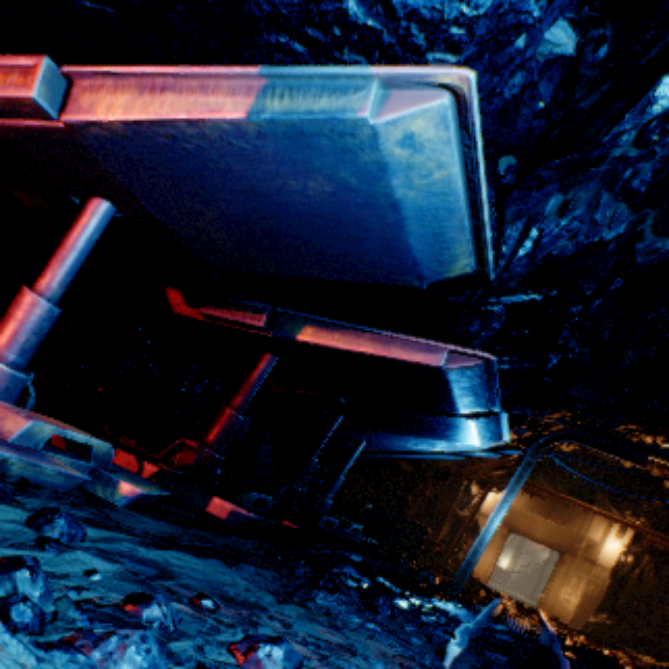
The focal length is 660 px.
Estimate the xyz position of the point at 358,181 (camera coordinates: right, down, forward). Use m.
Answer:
(0.10, -0.68, 3.32)

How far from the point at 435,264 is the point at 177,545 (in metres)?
2.18

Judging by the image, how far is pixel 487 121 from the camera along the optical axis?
3536 millimetres

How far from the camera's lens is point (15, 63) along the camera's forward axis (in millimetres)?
3319

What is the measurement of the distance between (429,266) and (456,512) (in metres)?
19.9

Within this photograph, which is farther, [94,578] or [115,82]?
[115,82]

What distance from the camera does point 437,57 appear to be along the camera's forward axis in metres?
2.94

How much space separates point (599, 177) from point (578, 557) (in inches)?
810

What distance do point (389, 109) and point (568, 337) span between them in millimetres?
6142

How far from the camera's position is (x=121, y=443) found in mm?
6671

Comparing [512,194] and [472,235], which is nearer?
[472,235]

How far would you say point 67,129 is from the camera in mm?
3394

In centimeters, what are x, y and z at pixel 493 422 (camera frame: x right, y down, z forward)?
(191, 113, 823)

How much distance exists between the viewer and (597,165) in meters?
4.63

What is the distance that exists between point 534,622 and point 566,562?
10.3 meters

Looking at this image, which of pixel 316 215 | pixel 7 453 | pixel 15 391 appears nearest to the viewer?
pixel 7 453

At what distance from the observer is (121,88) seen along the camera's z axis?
328 cm

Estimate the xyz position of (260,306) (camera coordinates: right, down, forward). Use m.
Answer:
(-0.66, -0.20, 5.94)

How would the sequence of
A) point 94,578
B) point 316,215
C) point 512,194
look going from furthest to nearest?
point 512,194 → point 316,215 → point 94,578

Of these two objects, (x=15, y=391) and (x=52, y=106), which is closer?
(x=52, y=106)

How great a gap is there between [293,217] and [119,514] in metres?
1.91

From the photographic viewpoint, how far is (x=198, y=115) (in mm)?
3093

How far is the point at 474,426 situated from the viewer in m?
8.31
